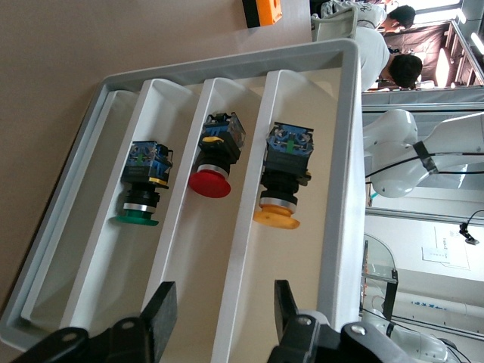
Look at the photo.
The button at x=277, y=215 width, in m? 0.015 m
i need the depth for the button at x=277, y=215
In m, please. 0.218 m
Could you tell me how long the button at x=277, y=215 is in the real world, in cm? 3.3 cm
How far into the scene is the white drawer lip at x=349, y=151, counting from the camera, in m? 0.196 m
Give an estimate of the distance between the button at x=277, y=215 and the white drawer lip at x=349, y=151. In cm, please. 6.8 cm
